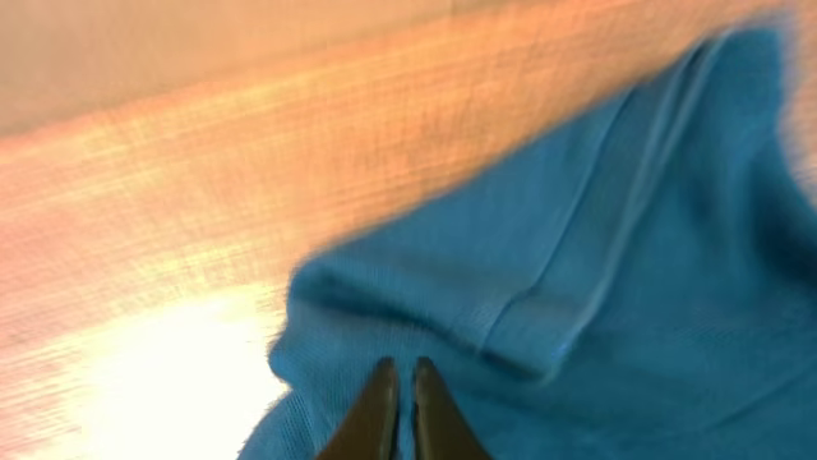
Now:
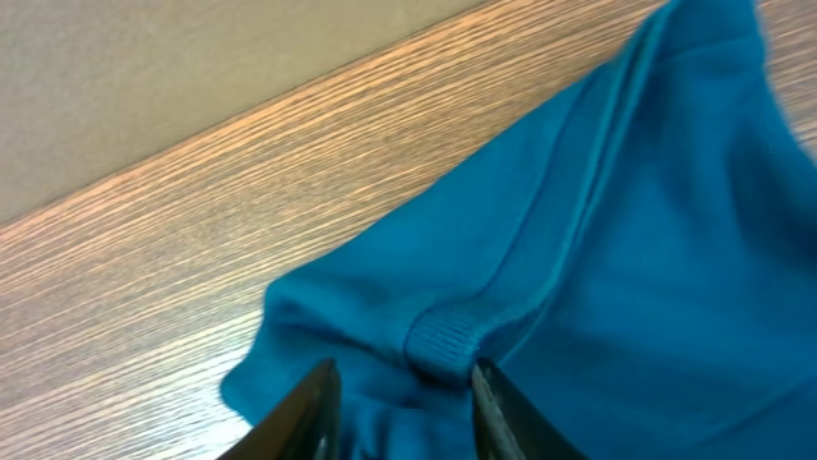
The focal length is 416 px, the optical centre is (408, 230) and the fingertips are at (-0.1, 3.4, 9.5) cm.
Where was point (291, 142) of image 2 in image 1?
[320, 115]
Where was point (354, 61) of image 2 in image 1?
[391, 33]
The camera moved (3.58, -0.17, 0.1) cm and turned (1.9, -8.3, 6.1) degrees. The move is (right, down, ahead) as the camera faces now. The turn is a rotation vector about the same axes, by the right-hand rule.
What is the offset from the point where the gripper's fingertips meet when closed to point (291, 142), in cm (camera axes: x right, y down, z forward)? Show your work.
In image 1: (320, 115)
Lens distortion: small
Without the rotation = (320, 115) rotated by (-1.9, 8.3, -6.1) degrees = (371, 139)
Parallax in x = 371 - 291 = 80 px
Pixels from centre = 371 - 408 = -37 px
Depth = (focal length * move right - pixels from centre * move ahead) / parallax = (416 * 3.58 - (-37) * 0.1) / 80 = (1489.28 - (-3.7)) / 80 = 1492.98 / 80 = 18.7 cm
Right of the camera = (x - centre x) * depth / focal length = (291 - 408) * 18.7 / 416 = -5.3 cm
Down from the camera = (y - centre y) * depth / focal length = (142 - 230) * 18.7 / 416 = -4.0 cm
Offset = (right, down, depth) - fingertips = (-5.3, -4.0, 18.7) - (-0.1, 3.4, 9.5) = (-5.2, -7.4, 9.2) cm
Between the fingers? no
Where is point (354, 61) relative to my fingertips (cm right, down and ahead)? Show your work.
In image 1: (391, 33)
Lens distortion: small
Without the rotation = (391, 33) rotated by (-1.9, 8.3, -6.1) degrees = (431, 49)
Parallax in x = 431 - 354 = 77 px
Pixels from centre = 431 - 408 = 23 px
Depth = (focal length * move right - pixels from centre * move ahead) / parallax = (416 * 3.58 - 23 * 0.1) / 77 = (1489.28 - 2.3) / 77 = 1486.98 / 77 = 19.3 cm
Right of the camera = (x - centre x) * depth / focal length = (354 - 408) * 19.3 / 416 = -2.5 cm
Down from the camera = (y - centre y) * depth / focal length = (61 - 230) * 19.3 / 416 = -7.8 cm
Offset = (right, down, depth) - fingertips = (-2.5, -7.8, 19.3) - (-0.1, 3.4, 9.5) = (-2.4, -11.2, 9.8) cm
Between the fingers? no
